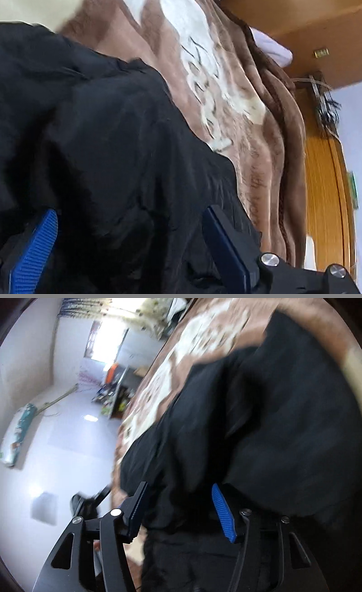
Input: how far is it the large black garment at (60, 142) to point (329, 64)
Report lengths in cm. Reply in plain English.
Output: Straight-line distance, the large black garment at (60, 142) to point (329, 64): 151.3 centimeters.
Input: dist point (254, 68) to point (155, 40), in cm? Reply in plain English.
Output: distance from point (254, 68) to point (155, 40) is roughly 66.4 centimeters
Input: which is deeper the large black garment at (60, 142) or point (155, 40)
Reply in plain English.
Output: Between the large black garment at (60, 142) and point (155, 40), the greater distance from the camera belongs to point (155, 40).
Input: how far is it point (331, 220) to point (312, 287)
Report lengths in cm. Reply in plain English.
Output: Point (331, 220) and point (312, 287) are 121.1 centimeters apart.
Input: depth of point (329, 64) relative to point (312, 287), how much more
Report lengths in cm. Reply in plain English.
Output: Relative to the camera, point (329, 64) is deeper than point (312, 287) by 115.2 centimeters.
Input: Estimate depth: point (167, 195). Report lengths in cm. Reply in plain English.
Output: Relative to the camera, point (167, 195) sits at a depth of 14.6 centimeters.
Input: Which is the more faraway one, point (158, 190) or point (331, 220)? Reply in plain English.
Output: Checking point (158, 190) against point (331, 220), the farther from the camera turns out to be point (331, 220).
